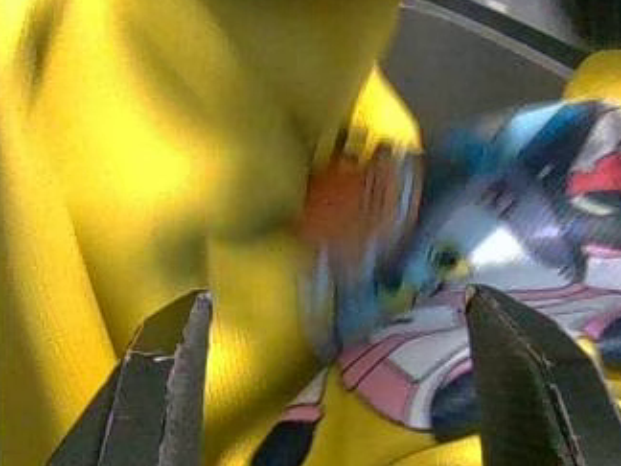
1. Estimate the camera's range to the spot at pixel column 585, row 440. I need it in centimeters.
7.9 cm
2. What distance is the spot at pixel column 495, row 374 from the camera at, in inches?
3.8 in
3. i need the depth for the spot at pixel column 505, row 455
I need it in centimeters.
9.2 cm
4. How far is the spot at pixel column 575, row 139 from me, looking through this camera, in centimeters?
17.3 cm
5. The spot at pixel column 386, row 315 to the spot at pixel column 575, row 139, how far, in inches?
2.3 in
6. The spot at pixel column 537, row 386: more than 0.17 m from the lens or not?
no
